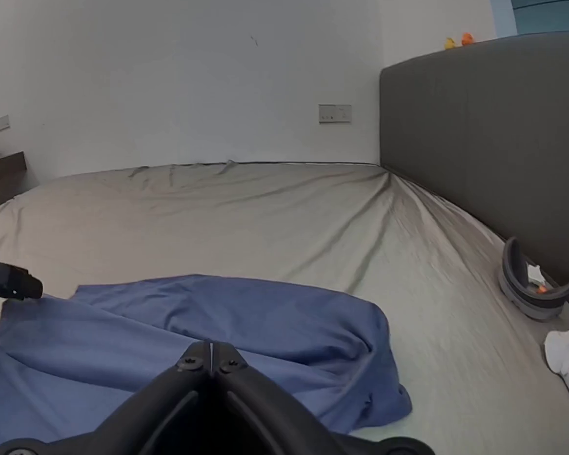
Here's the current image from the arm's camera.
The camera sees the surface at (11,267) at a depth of 255 millimeters.
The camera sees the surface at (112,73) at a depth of 1145 millimeters.
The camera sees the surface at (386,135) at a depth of 1285 millimeters.
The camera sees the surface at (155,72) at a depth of 1180 millimeters.
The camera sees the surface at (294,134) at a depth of 1380 millimeters.
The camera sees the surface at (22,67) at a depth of 996 millimeters.
